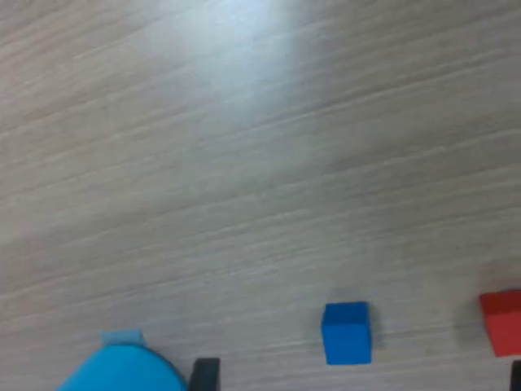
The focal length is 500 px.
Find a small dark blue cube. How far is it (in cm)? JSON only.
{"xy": [345, 332], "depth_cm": 28.2}
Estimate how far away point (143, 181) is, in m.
0.315
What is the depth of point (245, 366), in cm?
33.6
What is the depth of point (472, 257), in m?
0.281
